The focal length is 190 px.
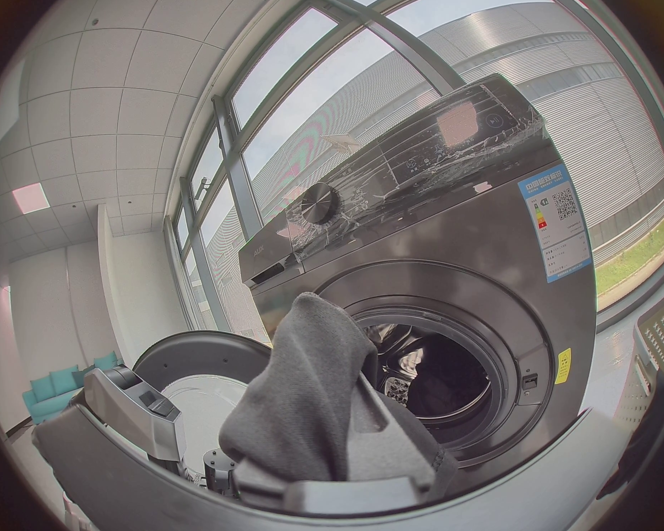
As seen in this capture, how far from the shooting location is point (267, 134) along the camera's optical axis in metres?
1.231

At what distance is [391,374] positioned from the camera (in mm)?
571

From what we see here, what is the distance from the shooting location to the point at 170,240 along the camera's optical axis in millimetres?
2898

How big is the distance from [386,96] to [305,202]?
3.046 ft

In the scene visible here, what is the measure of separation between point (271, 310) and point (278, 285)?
0.074 m

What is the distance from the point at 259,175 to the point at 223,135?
0.669m

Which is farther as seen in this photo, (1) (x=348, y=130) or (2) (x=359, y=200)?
(1) (x=348, y=130)

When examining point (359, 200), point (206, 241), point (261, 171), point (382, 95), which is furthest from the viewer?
point (206, 241)

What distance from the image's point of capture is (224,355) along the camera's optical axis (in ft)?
1.005

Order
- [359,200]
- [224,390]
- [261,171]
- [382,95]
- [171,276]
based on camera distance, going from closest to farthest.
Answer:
1. [359,200]
2. [224,390]
3. [382,95]
4. [261,171]
5. [171,276]

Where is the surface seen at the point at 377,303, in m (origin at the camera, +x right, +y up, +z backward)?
(0.063, -0.053, -0.255)

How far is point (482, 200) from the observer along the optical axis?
150 millimetres

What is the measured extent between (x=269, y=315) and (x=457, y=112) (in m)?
0.469

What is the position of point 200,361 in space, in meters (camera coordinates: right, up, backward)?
(-0.255, -0.188, -0.292)

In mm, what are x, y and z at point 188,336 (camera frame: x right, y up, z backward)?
(-283, -143, -298)

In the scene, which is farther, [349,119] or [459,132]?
[349,119]

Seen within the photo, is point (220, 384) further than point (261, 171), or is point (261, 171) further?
point (261, 171)

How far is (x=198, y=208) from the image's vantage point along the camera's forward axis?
2153 mm

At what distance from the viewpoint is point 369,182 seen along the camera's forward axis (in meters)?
0.212

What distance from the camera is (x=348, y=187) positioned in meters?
0.231

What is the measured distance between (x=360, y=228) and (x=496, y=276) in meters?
0.167

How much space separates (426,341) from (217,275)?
7.838ft

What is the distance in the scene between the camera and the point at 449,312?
202 mm
